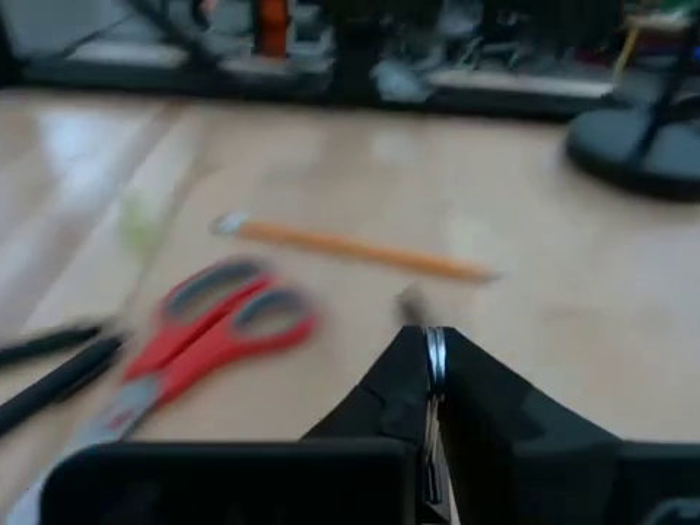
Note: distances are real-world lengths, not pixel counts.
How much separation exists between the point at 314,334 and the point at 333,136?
264 mm

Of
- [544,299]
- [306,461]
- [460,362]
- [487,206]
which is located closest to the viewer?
[306,461]

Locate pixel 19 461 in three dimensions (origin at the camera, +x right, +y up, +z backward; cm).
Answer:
(-12.7, -7.7, -18.9)

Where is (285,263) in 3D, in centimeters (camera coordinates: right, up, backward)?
(-4.0, 0.0, -29.7)

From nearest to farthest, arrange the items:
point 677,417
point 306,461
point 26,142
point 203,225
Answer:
1. point 306,461
2. point 677,417
3. point 203,225
4. point 26,142

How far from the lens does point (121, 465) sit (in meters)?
0.036

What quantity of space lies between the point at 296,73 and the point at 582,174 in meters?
0.323

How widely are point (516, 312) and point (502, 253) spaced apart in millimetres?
61

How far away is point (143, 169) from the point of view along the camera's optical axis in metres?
0.384

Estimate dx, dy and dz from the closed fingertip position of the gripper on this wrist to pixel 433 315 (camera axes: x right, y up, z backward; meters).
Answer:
(0.030, -0.011, -0.158)

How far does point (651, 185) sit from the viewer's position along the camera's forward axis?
385mm

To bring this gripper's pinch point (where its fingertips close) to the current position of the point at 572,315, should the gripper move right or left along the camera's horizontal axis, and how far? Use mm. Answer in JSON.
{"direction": "right", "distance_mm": 114}

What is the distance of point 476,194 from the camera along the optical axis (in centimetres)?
38.3

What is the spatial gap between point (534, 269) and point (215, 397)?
212 millimetres

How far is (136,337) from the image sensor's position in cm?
24.2

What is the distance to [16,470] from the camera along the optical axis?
0.186 m

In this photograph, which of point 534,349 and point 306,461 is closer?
point 306,461

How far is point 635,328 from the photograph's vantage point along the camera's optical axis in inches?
10.41

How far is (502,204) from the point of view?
0.372m

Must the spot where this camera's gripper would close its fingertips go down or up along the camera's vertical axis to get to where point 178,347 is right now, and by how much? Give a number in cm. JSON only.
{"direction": "down", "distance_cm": 2.1}

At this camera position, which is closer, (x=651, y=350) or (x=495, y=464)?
(x=495, y=464)

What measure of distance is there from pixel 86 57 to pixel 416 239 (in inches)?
17.74

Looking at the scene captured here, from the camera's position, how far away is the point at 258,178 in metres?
0.382

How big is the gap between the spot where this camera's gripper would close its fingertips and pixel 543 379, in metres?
0.153

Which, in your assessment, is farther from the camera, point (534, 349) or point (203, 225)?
point (203, 225)

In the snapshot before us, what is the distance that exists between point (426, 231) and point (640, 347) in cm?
15.3

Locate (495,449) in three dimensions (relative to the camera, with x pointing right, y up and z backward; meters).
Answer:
(0.019, -0.025, -0.061)
